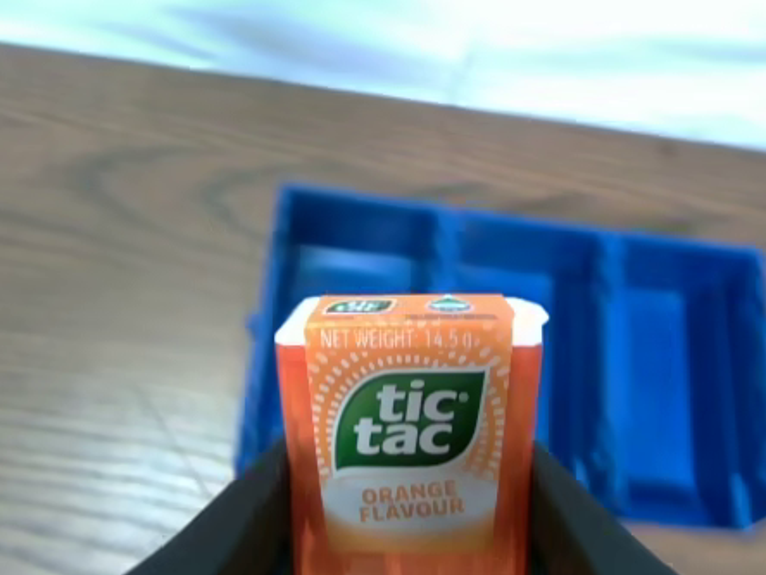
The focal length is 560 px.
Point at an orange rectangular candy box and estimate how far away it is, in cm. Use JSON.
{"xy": [408, 370], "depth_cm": 7.4}
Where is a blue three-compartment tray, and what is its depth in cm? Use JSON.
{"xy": [661, 423], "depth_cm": 38.1}
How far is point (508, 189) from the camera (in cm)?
43.4
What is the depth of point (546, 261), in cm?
37.6
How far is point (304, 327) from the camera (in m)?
0.07
